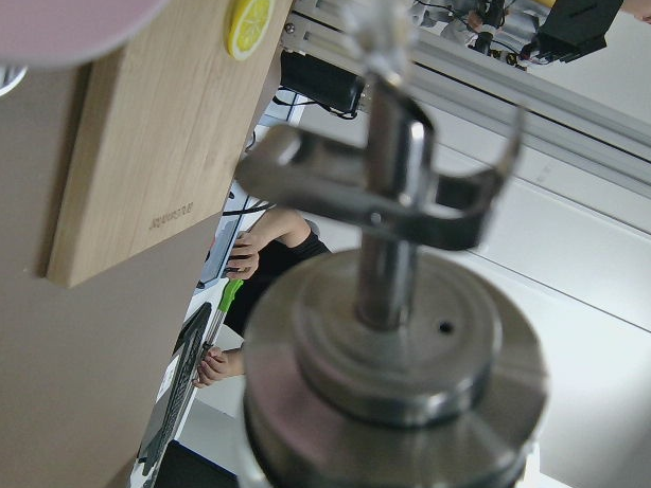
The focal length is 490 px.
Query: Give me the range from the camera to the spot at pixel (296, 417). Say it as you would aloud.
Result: Twelve centimetres.
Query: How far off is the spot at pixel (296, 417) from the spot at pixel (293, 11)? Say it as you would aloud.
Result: Forty-seven centimetres.
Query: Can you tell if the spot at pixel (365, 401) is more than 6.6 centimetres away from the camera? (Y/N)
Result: Y.
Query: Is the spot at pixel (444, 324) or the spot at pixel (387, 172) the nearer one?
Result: The spot at pixel (387, 172).
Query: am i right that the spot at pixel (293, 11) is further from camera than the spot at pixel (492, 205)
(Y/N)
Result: Y.
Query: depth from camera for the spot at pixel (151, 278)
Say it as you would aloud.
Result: Forty-seven centimetres.
